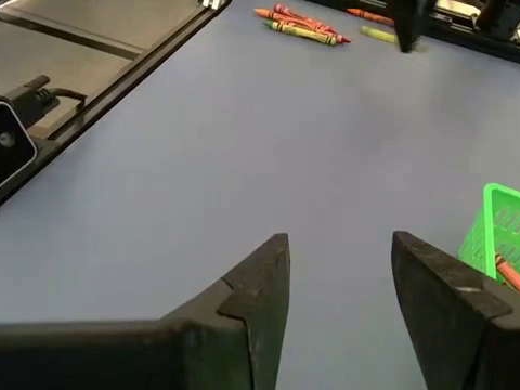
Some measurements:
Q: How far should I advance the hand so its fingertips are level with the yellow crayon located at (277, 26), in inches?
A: 14.5
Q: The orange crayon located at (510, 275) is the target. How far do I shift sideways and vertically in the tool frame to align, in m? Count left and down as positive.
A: -0.119, 0.071
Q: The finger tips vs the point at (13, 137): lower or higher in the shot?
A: lower
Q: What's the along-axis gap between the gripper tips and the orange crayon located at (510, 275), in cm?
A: 9.5
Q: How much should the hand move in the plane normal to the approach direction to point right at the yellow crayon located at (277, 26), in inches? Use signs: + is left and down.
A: 1.8, -3.8
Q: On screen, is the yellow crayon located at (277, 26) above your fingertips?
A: yes
